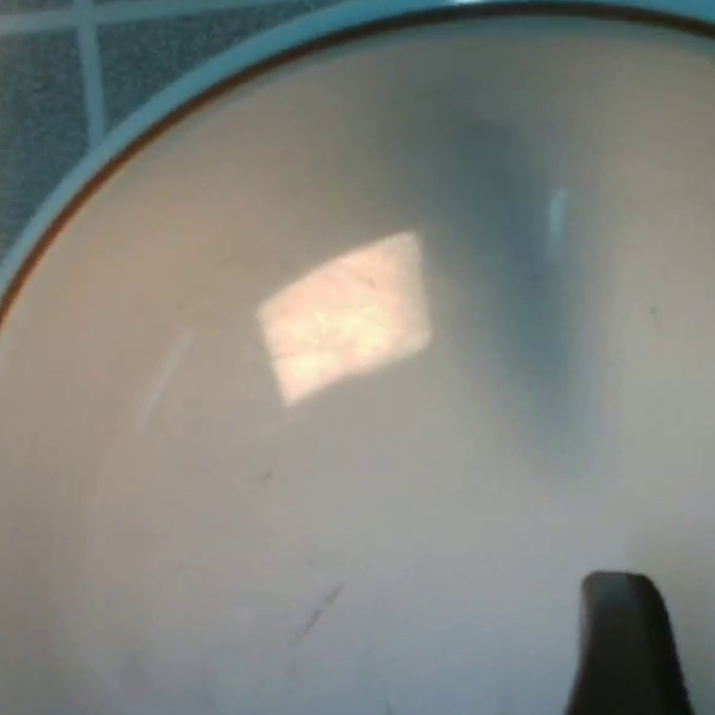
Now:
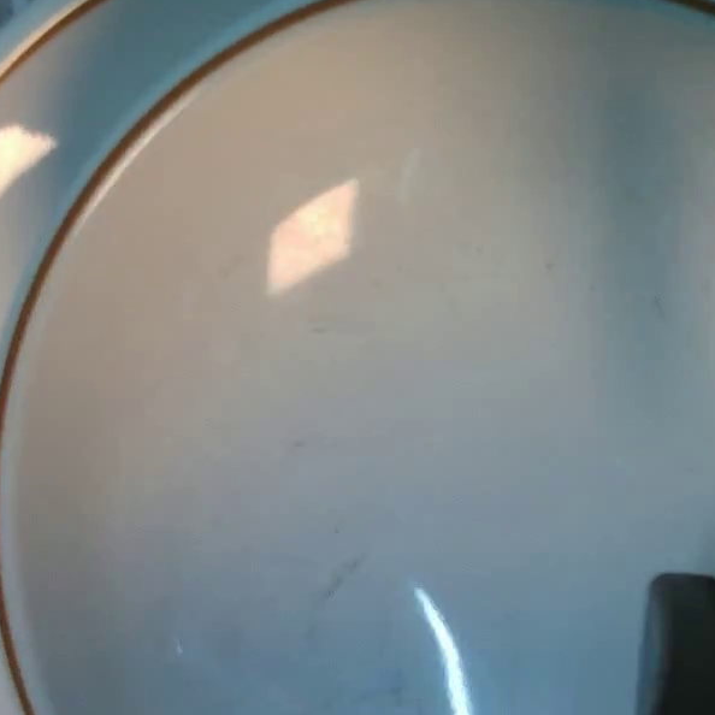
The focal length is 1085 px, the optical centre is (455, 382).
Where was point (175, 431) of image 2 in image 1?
out of view
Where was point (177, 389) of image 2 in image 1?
out of view
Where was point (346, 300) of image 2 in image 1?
out of view
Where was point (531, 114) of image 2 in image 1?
out of view
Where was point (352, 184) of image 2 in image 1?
out of view
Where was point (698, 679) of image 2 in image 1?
on the gripper
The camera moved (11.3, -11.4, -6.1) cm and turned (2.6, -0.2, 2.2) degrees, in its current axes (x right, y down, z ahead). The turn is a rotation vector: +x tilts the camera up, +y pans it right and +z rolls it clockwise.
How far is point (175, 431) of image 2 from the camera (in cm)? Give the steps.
In image 1: out of view, so can't triangulate
Depth by eye: about 16.6 cm
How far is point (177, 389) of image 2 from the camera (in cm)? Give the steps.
In image 1: out of view, so can't triangulate
Depth by eye: about 16.4 cm
